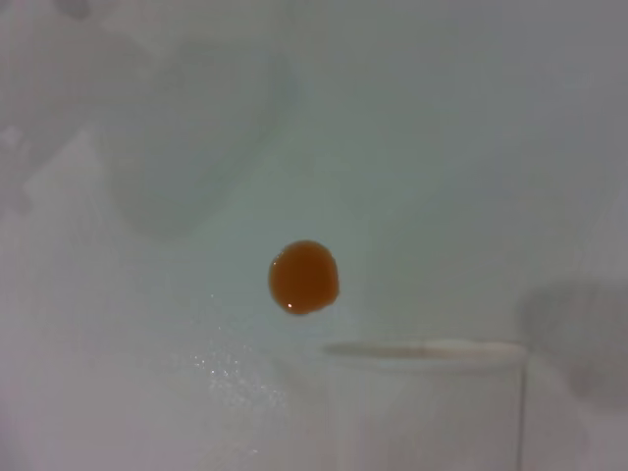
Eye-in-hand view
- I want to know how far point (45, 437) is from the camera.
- It's roughly 26.0 centimetres from the lens.
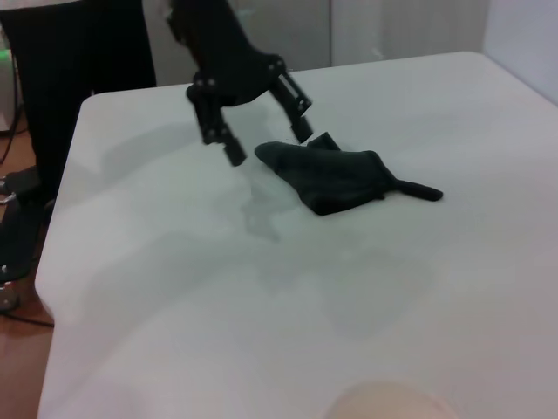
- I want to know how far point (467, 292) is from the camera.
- It's roughly 42.4 centimetres from the lens.
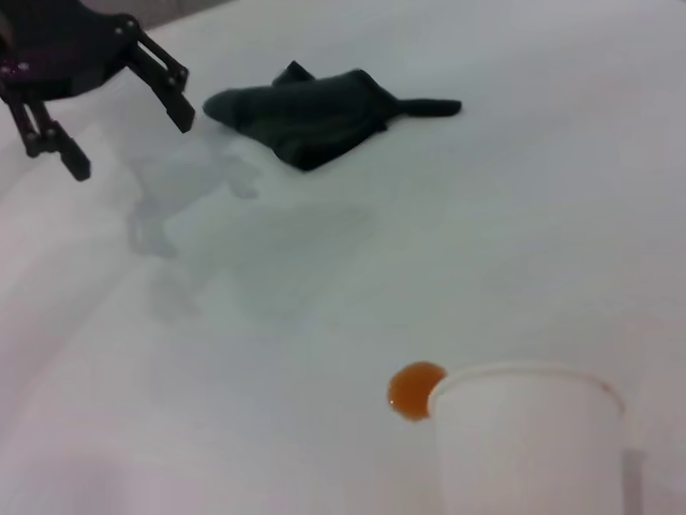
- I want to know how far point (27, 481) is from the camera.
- It's roughly 32.0 centimetres from the lens.
